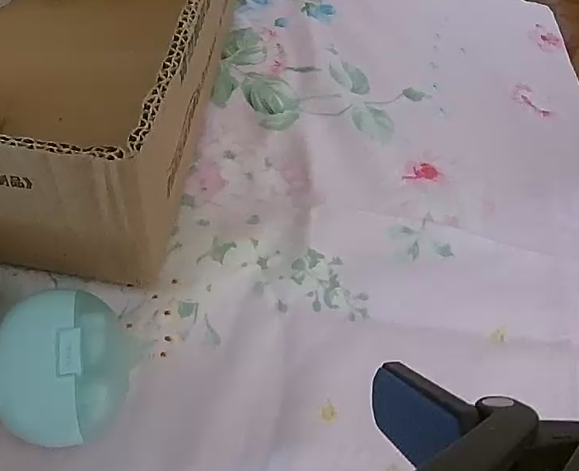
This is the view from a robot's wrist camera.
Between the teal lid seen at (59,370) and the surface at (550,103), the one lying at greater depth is the surface at (550,103).
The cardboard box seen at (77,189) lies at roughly 174 millimeters from the camera.
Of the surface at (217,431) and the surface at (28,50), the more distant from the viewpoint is the surface at (28,50).
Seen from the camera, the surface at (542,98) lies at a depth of 325 millimeters.
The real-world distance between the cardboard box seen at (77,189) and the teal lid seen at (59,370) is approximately 61 millimeters.
